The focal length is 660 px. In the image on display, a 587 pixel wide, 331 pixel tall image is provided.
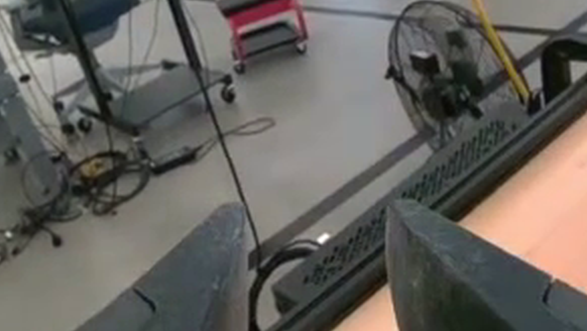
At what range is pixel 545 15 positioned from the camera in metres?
3.07

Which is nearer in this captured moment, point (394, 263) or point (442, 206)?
point (394, 263)

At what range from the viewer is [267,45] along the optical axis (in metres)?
3.38

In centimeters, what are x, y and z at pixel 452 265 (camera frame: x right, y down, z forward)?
(1.9, 1.2, 8.3)

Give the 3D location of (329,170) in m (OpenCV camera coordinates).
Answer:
(0.125, 0.015, 2.355)

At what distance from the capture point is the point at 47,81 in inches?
136.77

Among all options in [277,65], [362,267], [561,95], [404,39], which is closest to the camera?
[362,267]

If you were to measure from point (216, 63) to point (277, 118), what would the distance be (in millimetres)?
822

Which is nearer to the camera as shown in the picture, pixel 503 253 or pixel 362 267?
pixel 503 253

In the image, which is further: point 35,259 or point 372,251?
point 35,259

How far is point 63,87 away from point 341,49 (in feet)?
4.89

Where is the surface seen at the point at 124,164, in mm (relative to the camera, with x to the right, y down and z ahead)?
(-717, -5, 2729)

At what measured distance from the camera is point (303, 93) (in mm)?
2960

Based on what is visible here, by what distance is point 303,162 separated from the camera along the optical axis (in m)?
2.44

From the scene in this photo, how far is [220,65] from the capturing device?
344.0 centimetres

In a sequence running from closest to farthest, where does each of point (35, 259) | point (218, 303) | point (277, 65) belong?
point (218, 303) → point (35, 259) → point (277, 65)

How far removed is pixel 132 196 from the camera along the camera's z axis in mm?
2535

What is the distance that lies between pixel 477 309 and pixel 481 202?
1.585ft

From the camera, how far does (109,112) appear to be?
2978 millimetres

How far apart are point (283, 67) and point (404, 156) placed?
1166 millimetres

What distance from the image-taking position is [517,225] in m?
0.51

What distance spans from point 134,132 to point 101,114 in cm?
20.8

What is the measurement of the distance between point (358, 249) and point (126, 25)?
11.261 ft
